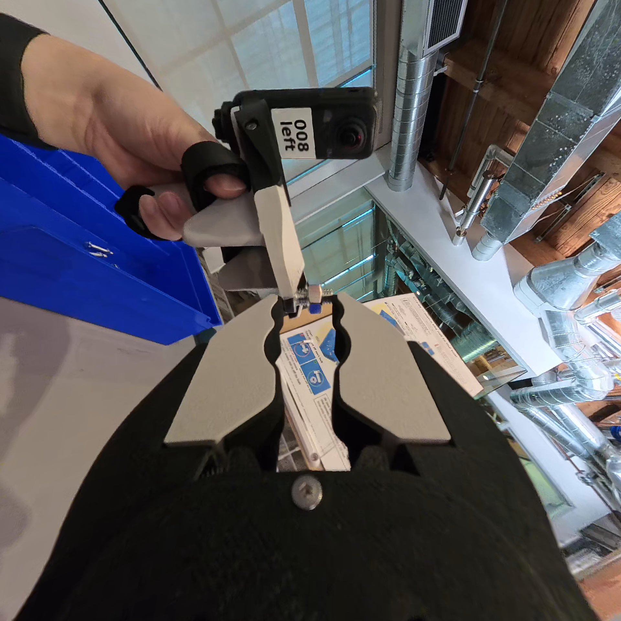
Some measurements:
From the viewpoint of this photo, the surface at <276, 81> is 2.5 m away.
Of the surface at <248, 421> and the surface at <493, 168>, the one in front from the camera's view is the surface at <248, 421>.
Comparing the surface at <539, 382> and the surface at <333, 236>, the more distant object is the surface at <333, 236>.
